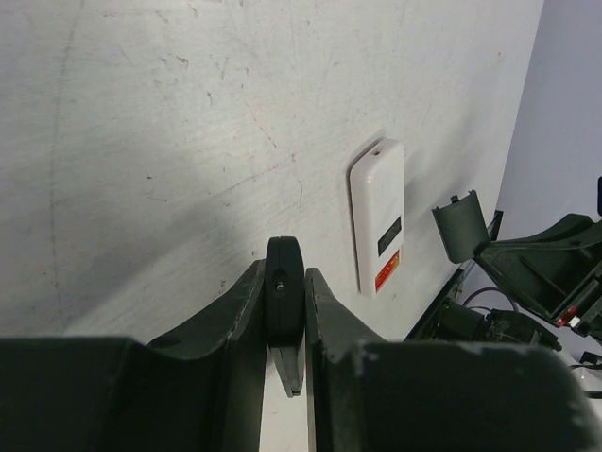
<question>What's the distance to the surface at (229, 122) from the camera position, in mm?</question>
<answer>roughly 164mm</answer>
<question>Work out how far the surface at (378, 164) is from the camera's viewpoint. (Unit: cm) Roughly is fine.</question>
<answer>roughly 25cm</answer>
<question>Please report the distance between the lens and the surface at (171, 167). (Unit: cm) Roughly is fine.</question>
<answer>roughly 15cm</answer>
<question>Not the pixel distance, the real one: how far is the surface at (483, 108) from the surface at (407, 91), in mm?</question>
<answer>roughly 226mm</answer>
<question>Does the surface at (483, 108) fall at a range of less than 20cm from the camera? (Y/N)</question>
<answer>N</answer>
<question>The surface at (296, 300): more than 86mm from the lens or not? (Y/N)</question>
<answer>Y</answer>
